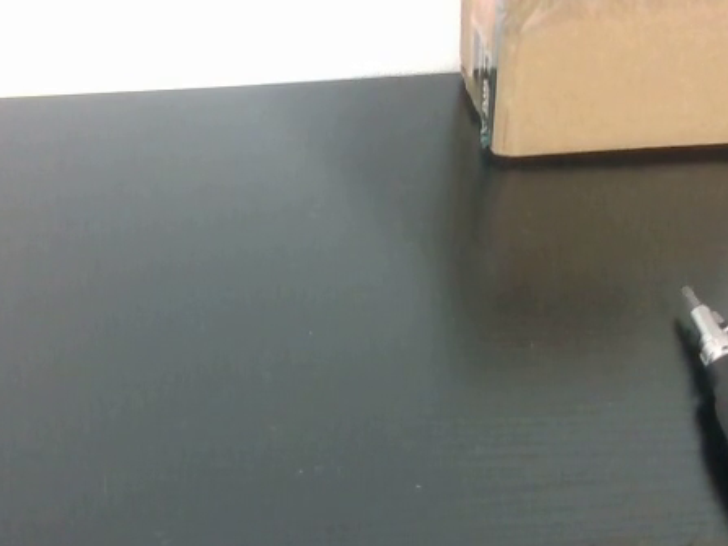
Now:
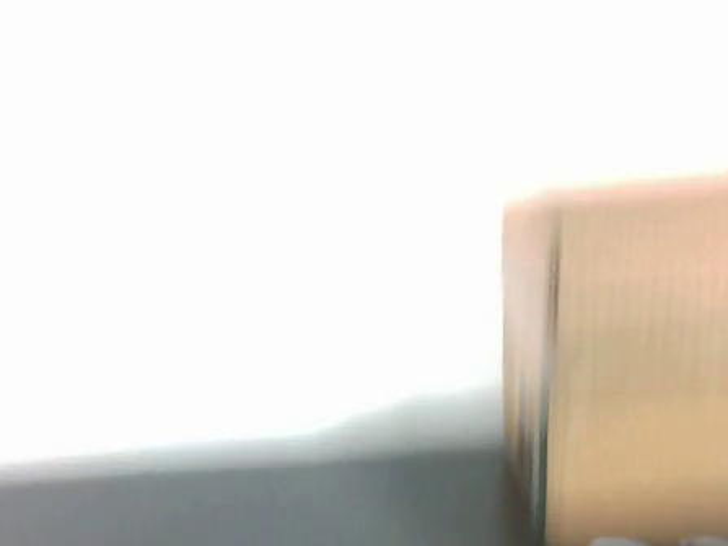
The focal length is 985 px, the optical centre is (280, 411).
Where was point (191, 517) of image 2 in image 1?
[111, 171]
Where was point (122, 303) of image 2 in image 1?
out of view
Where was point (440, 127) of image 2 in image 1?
out of view
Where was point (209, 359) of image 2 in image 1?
out of view
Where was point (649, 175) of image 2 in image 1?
out of view
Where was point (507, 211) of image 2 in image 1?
out of view
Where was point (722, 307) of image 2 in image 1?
out of view
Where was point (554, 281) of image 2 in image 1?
out of view
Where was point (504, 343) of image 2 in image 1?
out of view
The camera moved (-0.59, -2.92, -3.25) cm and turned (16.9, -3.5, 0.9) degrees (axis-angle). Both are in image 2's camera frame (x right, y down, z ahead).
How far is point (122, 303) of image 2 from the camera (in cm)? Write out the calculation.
In image 1: out of view, so can't triangulate
Estimated depth ≈ 61.7 cm
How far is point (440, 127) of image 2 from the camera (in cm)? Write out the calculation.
In image 1: out of view, so can't triangulate
Estimated depth ≈ 56.0 cm
